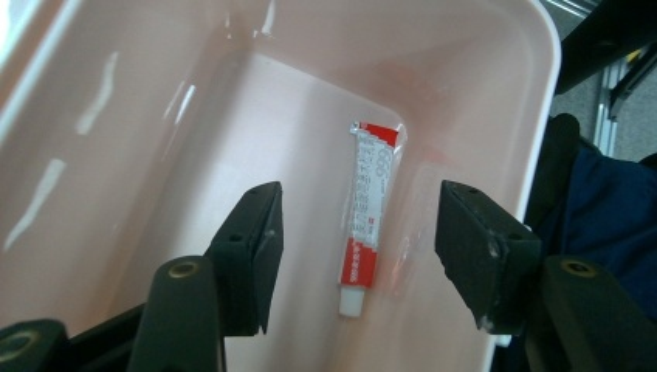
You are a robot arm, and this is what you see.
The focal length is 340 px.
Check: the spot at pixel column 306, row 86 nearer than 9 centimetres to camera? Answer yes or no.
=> no
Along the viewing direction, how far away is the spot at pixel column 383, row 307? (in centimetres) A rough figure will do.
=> 20 centimetres
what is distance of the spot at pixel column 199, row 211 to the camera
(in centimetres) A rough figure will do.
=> 21 centimetres
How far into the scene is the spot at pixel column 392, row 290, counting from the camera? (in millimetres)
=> 202 millimetres
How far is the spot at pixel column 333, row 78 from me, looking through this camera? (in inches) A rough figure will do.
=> 9 inches
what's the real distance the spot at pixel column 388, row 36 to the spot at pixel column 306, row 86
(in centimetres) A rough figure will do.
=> 7 centimetres
